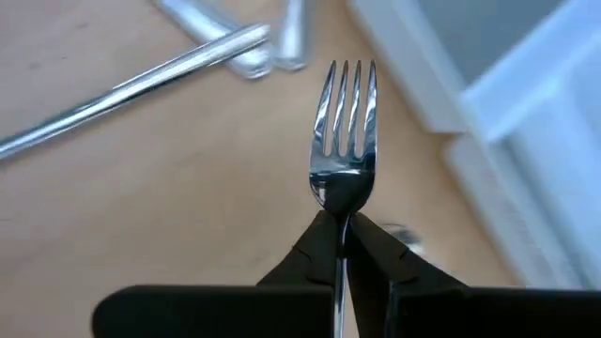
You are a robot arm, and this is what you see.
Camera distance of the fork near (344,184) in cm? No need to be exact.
10

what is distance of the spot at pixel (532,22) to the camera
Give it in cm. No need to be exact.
21

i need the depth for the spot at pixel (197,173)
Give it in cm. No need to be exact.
15

